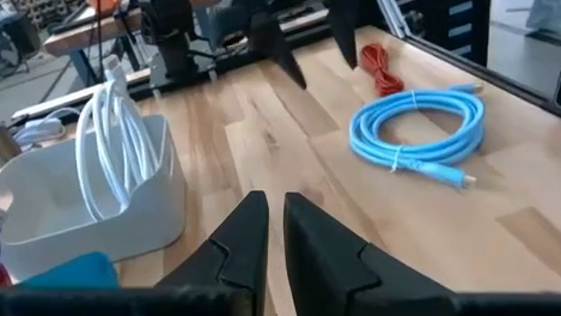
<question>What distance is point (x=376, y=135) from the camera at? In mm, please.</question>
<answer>428</answer>
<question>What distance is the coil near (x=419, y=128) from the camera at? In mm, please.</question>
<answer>437</answer>
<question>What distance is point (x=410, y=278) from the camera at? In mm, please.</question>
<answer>65</answer>
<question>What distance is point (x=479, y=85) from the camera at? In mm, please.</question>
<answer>471</answer>
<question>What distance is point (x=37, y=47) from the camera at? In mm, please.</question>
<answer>4615</answer>
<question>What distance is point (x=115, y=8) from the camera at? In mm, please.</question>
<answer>1600</answer>
